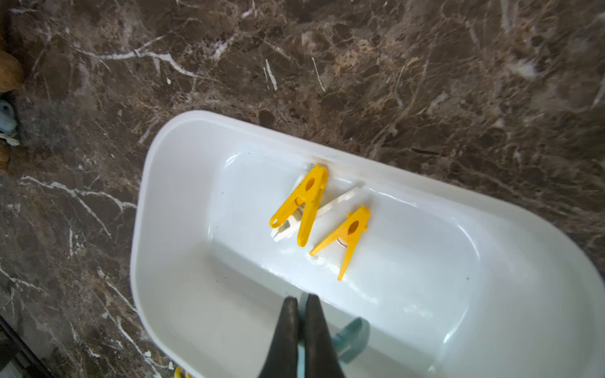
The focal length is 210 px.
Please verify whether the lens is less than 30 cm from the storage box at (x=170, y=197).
yep

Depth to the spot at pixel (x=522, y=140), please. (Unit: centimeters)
That's 12.9 cm.

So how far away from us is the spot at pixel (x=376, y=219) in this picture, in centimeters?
I'd say 15.7 cm.

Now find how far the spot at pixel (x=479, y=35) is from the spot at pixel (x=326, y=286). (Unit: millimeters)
Roughly 193 mm in a straight line.

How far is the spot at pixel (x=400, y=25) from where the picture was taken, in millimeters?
About 146 mm from the camera.

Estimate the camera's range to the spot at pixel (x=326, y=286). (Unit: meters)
The spot at pixel (x=326, y=286) sits about 0.175 m away.

